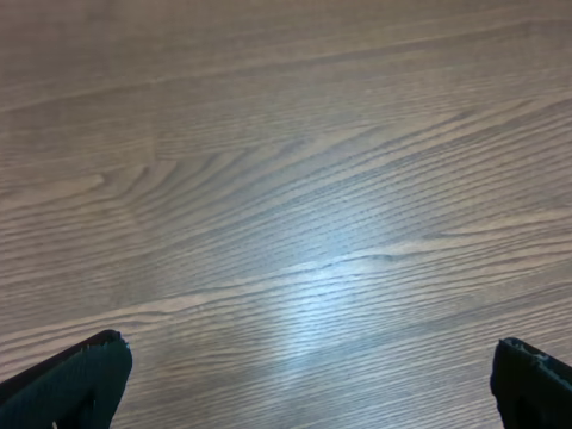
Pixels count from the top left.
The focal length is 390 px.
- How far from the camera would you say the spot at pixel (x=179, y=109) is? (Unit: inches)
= 15.0
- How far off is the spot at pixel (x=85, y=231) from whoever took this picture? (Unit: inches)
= 13.4
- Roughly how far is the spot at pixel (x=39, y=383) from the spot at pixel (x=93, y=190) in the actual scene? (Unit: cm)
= 31.5
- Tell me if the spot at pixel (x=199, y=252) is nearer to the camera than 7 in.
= nope
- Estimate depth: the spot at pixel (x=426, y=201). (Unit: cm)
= 36.1
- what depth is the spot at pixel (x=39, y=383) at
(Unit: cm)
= 6.9
